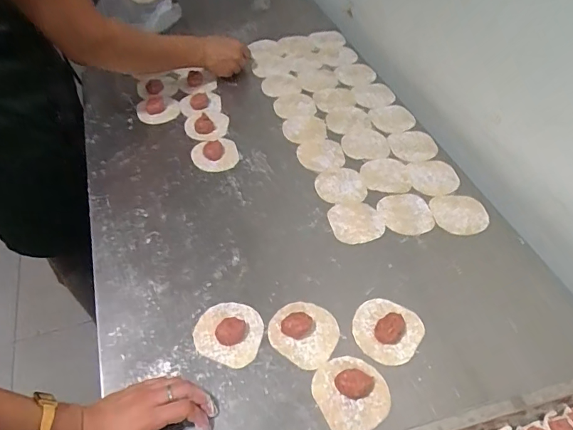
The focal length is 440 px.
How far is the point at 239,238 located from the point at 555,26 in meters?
0.544

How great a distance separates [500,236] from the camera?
668 mm

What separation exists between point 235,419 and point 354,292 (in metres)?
0.221

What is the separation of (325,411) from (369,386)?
58mm

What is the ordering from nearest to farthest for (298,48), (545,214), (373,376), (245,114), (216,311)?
(373,376) < (216,311) < (545,214) < (245,114) < (298,48)

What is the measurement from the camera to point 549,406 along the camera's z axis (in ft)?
1.591

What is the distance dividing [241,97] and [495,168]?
0.478 meters

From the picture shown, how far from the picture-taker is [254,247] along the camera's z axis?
65.5 cm

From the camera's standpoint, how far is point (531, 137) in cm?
67.3

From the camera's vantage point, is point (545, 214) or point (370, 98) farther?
point (370, 98)

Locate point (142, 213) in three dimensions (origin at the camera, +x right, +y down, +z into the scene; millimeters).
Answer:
(-228, -2, 687)

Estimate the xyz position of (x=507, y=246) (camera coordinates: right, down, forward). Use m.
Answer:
(0.315, 0.045, 0.658)

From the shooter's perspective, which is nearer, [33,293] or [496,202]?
[496,202]

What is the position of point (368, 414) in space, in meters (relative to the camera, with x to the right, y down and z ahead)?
(0.090, 0.222, 0.502)

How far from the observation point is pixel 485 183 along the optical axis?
2.350 feet

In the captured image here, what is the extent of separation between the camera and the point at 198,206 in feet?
2.280

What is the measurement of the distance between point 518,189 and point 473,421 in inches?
14.37

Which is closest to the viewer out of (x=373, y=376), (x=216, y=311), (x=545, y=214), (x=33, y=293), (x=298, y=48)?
(x=373, y=376)

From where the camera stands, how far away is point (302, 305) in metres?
0.583

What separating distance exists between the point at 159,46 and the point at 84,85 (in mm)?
303

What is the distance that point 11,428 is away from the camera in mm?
396

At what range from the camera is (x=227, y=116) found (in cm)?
86.9
